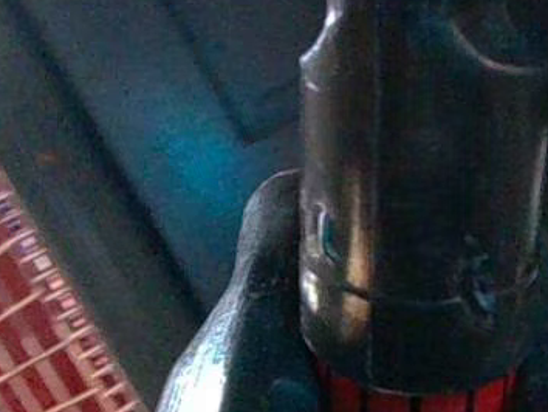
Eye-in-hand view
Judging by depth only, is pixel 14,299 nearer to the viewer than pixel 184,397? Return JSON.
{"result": false}

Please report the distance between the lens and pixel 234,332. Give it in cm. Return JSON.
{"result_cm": 6.4}

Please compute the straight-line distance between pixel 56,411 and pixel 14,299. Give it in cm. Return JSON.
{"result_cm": 11.7}

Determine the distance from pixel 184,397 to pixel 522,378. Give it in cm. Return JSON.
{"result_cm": 3.2}

